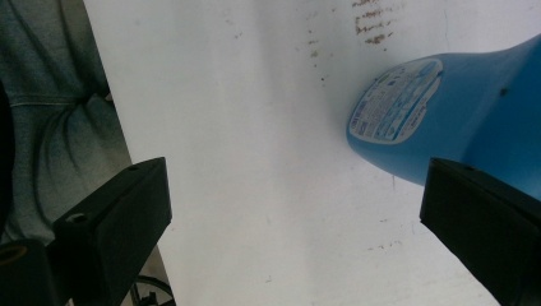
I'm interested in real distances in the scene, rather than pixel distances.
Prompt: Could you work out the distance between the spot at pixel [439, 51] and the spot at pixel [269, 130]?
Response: Estimated: 16.6 cm.

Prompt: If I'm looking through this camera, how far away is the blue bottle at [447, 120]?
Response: Maybe 12.2 cm.

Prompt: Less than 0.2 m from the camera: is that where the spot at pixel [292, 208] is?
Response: no

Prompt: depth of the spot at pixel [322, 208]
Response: Looks like 27.1 cm.

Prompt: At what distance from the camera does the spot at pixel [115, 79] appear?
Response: I'd estimate 24.9 cm.

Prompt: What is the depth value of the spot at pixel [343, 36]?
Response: It's about 24.1 cm away.

